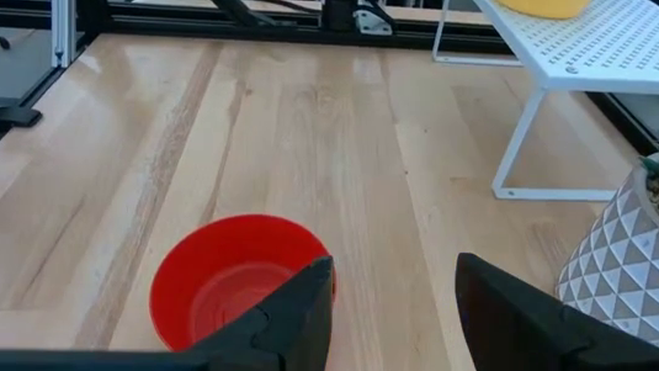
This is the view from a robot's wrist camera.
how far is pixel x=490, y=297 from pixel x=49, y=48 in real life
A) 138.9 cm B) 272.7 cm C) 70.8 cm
C
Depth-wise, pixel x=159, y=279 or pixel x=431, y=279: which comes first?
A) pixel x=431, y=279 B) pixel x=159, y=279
B
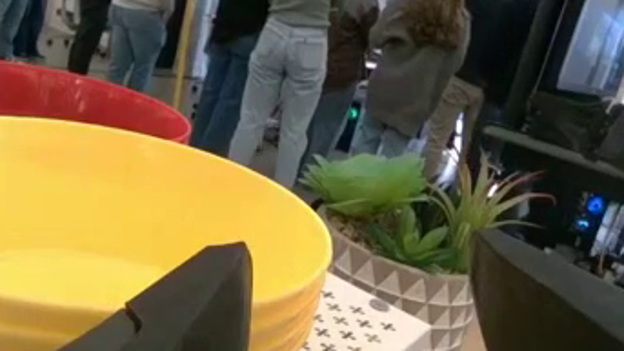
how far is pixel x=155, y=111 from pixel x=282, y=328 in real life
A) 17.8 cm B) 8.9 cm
A
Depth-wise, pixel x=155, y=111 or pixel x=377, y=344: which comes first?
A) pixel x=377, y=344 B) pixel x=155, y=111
A
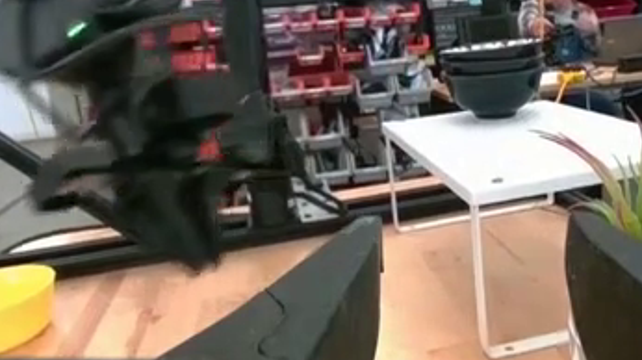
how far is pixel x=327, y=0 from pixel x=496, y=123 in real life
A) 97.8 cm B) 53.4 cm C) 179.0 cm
C
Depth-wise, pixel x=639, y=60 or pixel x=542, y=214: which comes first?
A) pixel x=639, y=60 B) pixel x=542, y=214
B
